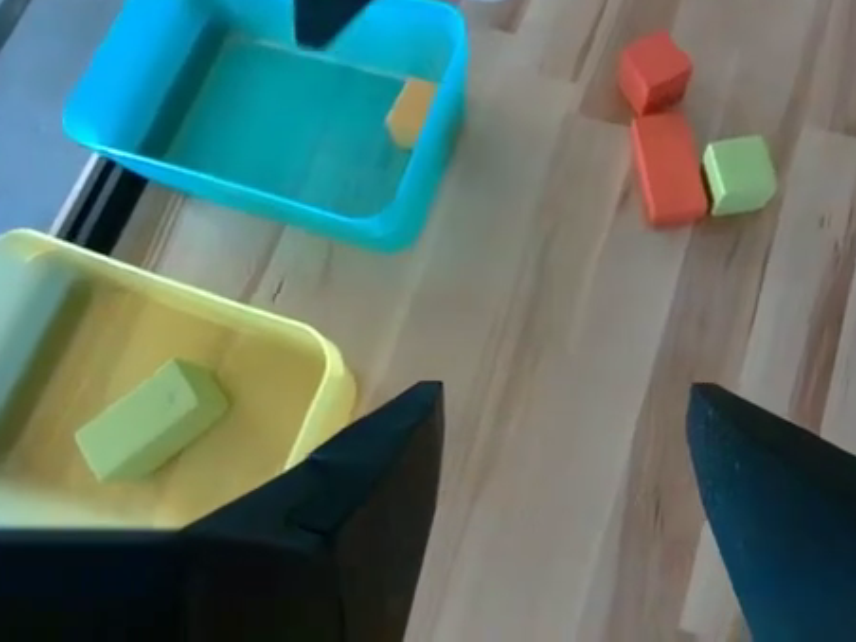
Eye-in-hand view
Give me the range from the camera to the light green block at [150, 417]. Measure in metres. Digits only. 0.298
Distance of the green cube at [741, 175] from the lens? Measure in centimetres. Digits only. 31.3
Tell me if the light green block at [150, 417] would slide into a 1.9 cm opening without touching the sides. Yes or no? no
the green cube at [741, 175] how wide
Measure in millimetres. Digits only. 34
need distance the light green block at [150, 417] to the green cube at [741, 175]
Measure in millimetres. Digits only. 319
